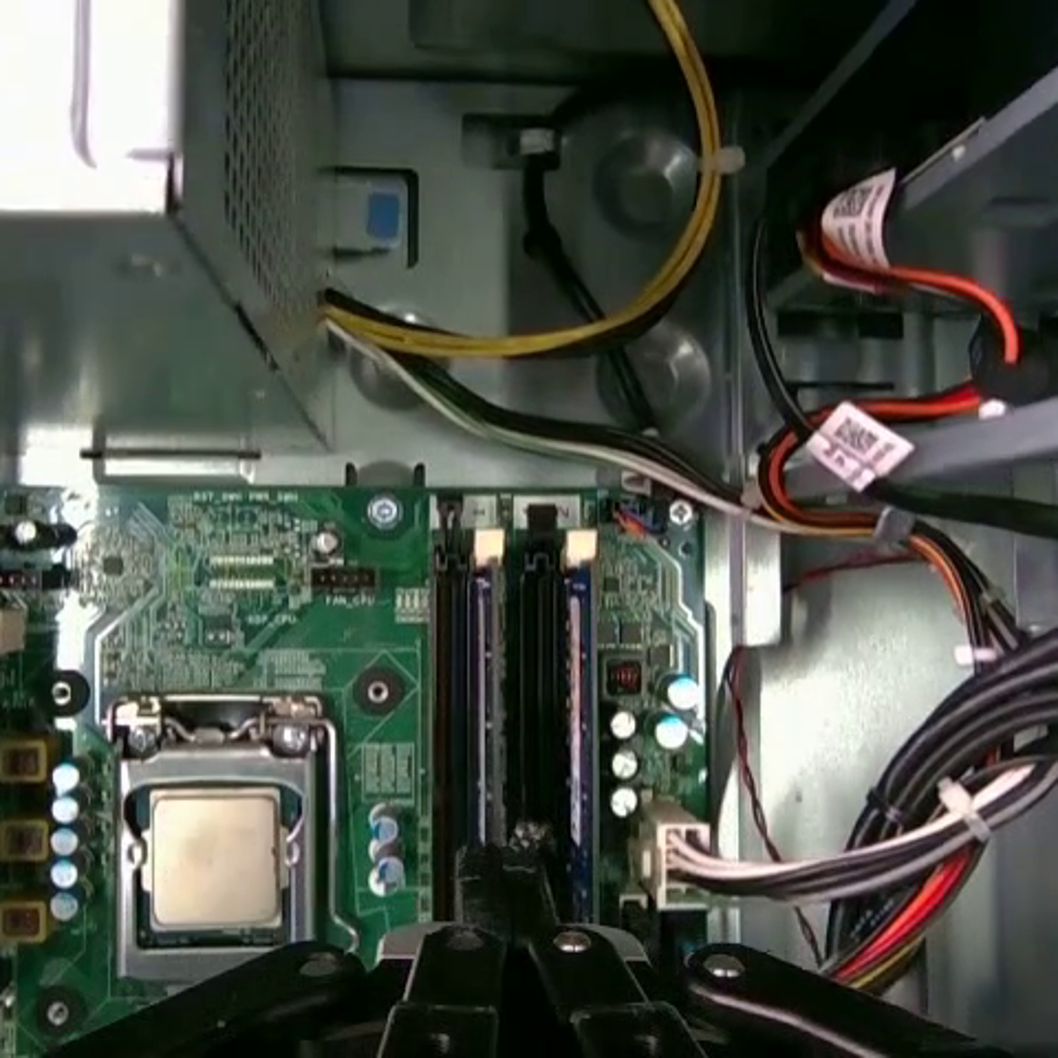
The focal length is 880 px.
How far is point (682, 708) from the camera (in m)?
0.207
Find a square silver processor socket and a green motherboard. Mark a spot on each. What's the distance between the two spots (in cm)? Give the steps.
Square silver processor socket: at (212, 876), depth ≈ 20.2 cm
Green motherboard: at (93, 748), depth ≈ 20.6 cm
Gap across the image ≈ 4.1 cm
Depth gap = 20.6 − 20.2 = 0.4 cm
Distance = √(gap across the image² + depth gap²) = √(4.1² + 0.4²) = 4.1 cm
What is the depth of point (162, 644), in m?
0.209
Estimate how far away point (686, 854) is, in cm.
18.6
